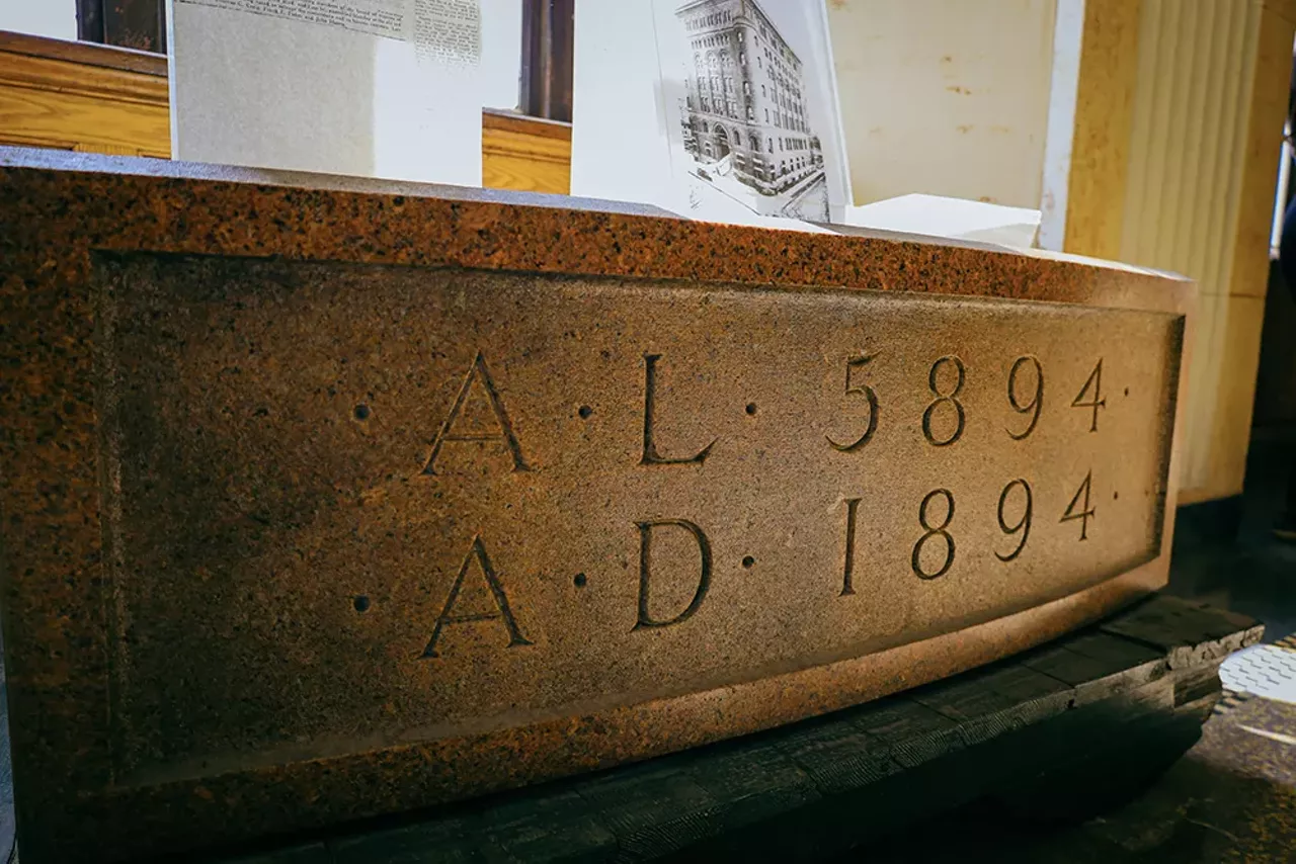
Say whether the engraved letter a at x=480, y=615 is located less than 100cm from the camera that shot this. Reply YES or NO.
YES
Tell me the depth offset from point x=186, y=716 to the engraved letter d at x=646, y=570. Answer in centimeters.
13.9cm
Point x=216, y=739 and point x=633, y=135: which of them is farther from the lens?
point x=633, y=135
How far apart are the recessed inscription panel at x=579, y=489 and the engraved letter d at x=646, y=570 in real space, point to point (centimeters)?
9.6cm
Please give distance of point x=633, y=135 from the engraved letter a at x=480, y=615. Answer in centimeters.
59.2cm
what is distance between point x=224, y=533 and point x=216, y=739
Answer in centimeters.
14.8cm
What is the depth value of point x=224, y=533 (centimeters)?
72.2cm
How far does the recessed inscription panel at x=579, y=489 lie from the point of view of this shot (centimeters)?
82.8cm
